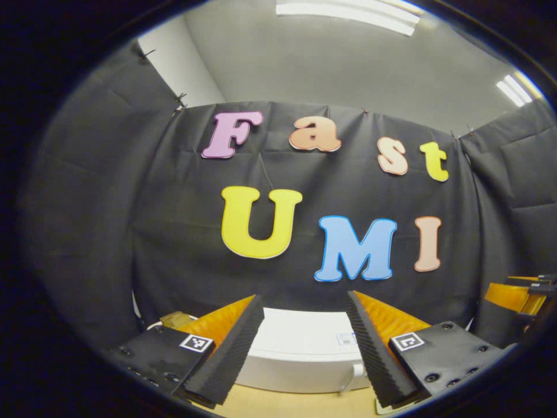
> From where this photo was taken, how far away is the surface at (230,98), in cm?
Its depth is about 228.4 cm.
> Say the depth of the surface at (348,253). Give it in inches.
Maybe 27.8 in.
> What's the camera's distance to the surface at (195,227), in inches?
Estimated at 30.0 in.
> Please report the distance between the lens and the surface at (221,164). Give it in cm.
I'd estimate 85.3 cm.
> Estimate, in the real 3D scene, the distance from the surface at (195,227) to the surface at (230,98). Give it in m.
Roughly 2.526 m in a straight line.
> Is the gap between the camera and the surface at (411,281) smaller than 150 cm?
yes
